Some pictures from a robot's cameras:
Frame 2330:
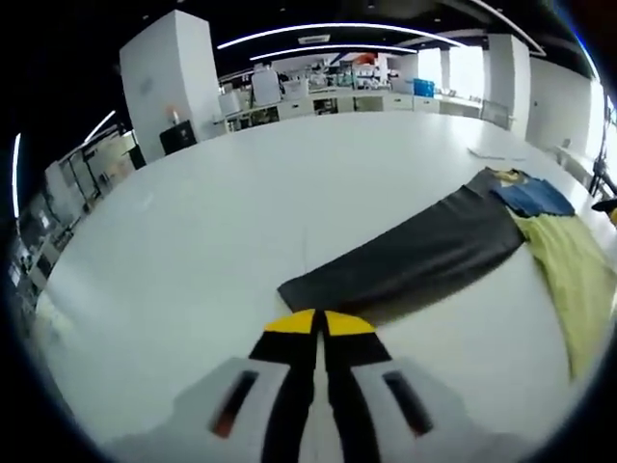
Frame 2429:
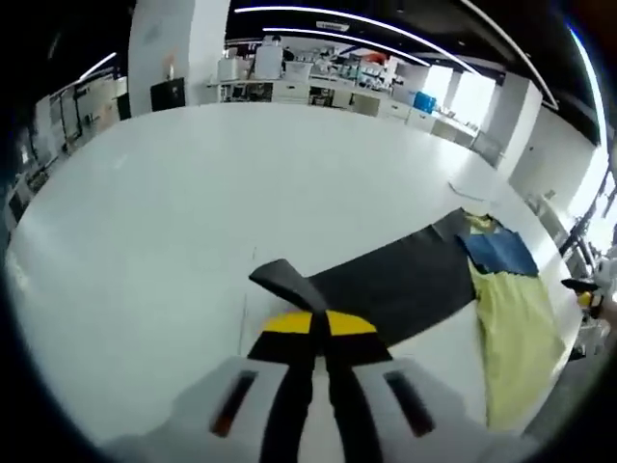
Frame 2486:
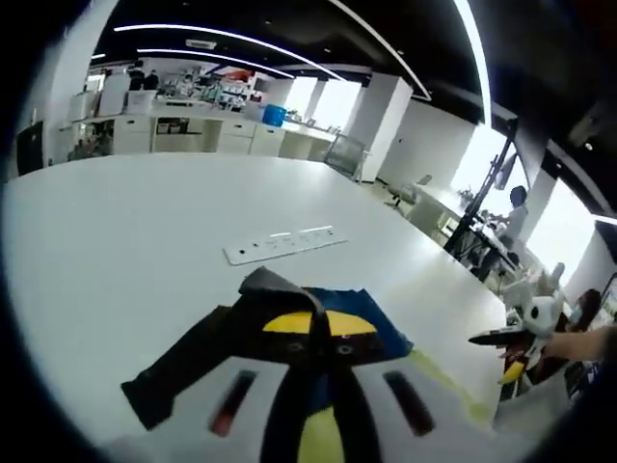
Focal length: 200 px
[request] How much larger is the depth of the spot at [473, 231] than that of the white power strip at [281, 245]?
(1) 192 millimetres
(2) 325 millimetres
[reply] 2
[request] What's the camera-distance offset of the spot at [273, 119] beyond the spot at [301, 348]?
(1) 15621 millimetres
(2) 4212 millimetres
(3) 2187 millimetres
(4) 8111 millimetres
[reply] 3
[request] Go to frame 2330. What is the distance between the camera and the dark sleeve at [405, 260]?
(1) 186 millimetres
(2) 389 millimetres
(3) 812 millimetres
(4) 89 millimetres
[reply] 1
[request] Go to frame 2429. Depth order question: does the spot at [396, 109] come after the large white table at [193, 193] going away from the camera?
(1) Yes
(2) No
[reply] 1
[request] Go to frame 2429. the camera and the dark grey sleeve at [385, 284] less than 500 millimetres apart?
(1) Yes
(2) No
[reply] 1
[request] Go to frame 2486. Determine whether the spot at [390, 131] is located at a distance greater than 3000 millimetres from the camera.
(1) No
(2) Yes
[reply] 2
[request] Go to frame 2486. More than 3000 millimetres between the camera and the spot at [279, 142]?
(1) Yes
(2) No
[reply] 2
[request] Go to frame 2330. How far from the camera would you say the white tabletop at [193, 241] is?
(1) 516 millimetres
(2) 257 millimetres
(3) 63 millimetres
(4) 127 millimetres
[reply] 2
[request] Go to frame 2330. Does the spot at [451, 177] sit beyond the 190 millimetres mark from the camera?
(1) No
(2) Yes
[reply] 2
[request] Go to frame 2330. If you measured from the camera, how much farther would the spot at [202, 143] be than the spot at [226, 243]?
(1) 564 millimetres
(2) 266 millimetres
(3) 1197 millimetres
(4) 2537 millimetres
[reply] 1
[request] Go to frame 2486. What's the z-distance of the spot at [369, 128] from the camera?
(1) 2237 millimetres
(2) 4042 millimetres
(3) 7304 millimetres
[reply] 2
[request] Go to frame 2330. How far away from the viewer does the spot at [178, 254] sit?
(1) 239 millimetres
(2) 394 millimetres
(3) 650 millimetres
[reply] 1
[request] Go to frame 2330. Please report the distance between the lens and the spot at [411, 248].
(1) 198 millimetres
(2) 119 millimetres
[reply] 1
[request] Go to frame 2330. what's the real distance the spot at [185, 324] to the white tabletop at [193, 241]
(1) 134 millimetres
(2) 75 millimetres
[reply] 1
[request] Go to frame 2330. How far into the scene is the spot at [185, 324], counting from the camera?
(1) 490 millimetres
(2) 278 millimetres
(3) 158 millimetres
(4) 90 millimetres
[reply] 3
